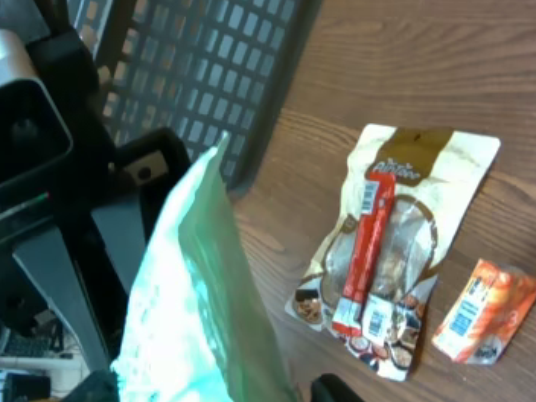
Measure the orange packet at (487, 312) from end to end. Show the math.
True size ≈ 7.6 cm
Edge pixels: (458, 362), (514, 269)
Apparent size = √((514 − 458)² + (362 − 269)²) = 109 px
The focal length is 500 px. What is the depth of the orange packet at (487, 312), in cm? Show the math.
Depth = focal length × true size / apparent size = 500 × 7.6 / 109 = 34.9 cm
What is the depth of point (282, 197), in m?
0.64
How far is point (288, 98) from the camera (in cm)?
67.3
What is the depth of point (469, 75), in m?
0.44
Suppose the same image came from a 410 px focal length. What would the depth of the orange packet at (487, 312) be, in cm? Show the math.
Depth = focal length × true size / apparent size = 410 × 7.6 / 109 = 28.6 cm
